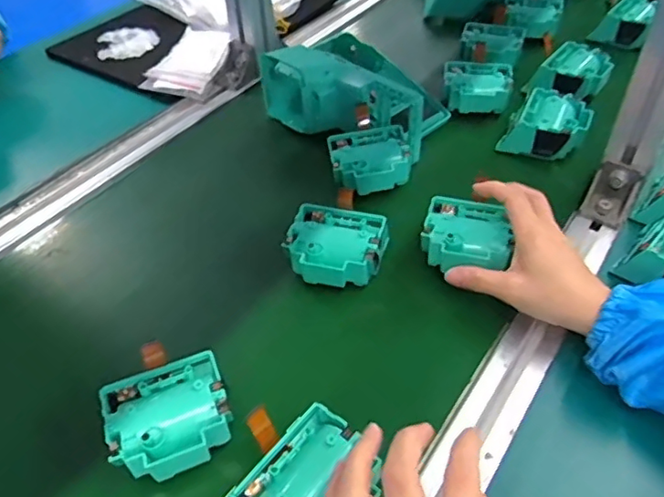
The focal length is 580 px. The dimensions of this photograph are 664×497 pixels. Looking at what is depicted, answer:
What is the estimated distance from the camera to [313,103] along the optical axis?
23.48 inches

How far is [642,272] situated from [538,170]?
17.9 cm

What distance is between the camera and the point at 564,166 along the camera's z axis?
58.0 centimetres

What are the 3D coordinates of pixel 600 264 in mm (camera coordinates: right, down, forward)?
(225, 13, 484)

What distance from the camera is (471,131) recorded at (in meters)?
0.652

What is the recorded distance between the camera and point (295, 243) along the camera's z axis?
18.19 inches

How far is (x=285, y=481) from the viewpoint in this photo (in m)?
0.327

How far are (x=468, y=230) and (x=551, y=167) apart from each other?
0.593ft

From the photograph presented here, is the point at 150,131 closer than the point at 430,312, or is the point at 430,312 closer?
the point at 430,312

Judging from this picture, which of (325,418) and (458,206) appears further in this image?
(458,206)

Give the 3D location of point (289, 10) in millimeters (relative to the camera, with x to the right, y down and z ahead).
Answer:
(-62, -345, 835)

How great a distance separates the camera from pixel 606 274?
0.469m

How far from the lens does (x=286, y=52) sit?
605 millimetres

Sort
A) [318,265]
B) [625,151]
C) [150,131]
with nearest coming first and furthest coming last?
[318,265] < [625,151] < [150,131]

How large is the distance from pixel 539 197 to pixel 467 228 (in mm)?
59

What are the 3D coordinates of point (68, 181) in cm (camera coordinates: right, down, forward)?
(-26.6, -6.8, 58.7)

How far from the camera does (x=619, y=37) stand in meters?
0.746

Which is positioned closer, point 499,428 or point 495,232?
point 499,428

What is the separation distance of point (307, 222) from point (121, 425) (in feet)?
0.681

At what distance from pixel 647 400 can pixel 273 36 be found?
1.849ft

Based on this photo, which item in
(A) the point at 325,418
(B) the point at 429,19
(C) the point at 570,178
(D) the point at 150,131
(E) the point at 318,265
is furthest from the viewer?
(B) the point at 429,19

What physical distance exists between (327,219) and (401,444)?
243 mm

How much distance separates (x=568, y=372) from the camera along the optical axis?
0.410m
